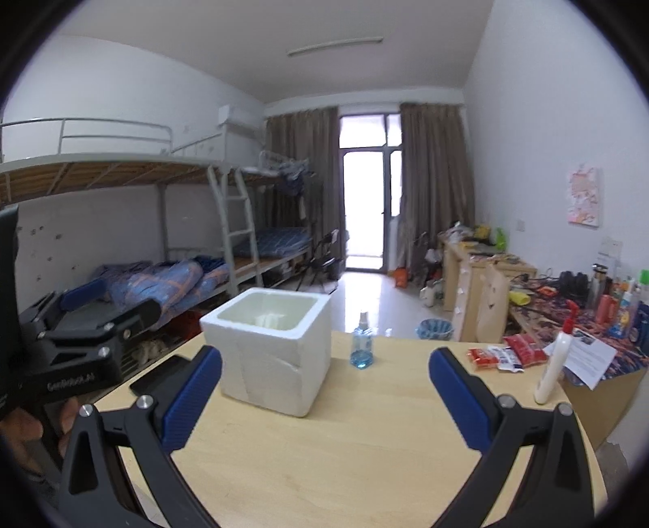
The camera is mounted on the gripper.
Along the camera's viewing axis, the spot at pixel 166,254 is 233.1 cm out.
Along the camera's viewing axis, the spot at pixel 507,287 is 73.8 cm out.
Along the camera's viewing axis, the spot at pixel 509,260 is 145.7 cm out.
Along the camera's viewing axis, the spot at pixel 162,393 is 6.9 cm out.
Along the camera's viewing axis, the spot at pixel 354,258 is 402.7 cm out.
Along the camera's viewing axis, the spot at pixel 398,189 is 349.4 cm out.
